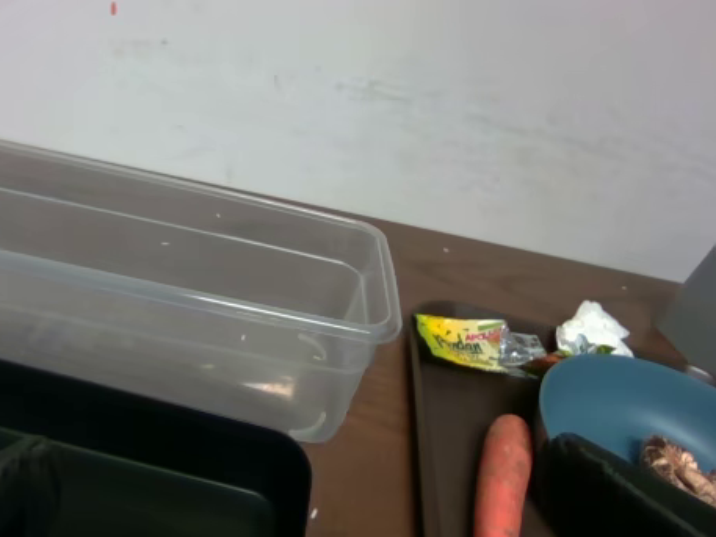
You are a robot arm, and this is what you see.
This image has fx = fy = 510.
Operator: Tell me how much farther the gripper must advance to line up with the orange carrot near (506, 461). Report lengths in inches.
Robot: Moving straight along its axis, the tool tip reaches the level of the orange carrot near (506, 461) after 5.9 in.
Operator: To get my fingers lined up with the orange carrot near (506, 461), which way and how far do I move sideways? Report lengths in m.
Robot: The lateral offset of the orange carrot near (506, 461) from the gripper fingertips is 0.119 m right.
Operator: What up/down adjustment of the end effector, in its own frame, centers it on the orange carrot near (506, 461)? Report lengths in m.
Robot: The up/down move of the end effector in its own frame that lines it up with the orange carrot near (506, 461) is 0.152 m down.
